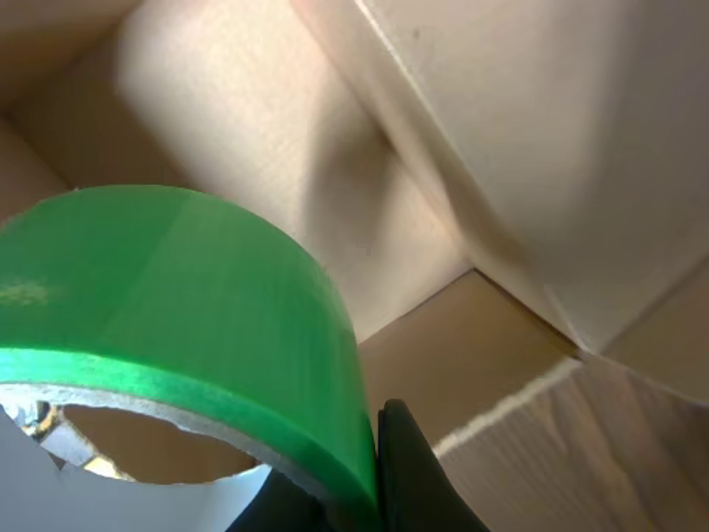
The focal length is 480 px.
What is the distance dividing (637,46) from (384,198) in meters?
0.118

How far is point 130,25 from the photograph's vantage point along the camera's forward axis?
19.9 cm

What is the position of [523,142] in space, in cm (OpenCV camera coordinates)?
(4.3, -3.2, 12.3)

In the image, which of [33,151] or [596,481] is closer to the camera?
[33,151]

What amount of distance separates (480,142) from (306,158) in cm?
11.1

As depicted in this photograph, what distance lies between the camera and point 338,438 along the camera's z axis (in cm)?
6.8

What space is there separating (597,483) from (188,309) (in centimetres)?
28.4

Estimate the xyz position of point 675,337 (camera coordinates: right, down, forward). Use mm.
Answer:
(89, 20, 132)

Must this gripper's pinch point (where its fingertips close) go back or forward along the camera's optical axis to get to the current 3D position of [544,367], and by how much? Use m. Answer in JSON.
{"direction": "forward", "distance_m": 0.053}

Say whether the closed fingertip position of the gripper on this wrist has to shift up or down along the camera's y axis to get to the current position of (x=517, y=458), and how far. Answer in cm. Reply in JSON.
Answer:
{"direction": "down", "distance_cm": 7.2}

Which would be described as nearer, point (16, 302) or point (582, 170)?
point (16, 302)

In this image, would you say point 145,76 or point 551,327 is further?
point 145,76

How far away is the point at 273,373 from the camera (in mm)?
67

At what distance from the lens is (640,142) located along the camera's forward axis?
13.0 cm

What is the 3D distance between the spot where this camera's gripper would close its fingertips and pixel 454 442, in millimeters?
66

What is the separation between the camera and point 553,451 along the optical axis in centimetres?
26.4

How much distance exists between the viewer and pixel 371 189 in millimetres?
222

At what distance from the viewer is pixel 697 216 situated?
138 mm

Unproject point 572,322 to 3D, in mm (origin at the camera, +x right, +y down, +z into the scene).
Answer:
(63, 16, 138)

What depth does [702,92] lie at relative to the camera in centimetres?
13.2

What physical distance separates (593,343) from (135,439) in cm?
13.4

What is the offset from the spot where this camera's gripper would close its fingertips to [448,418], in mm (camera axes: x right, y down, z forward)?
(32, 15, 61)

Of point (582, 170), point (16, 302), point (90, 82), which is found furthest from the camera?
point (90, 82)

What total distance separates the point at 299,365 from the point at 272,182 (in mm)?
159

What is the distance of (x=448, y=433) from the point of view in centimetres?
15.0

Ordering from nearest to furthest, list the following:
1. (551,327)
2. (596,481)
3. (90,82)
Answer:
(551,327) → (90,82) → (596,481)

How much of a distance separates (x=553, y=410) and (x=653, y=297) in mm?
136
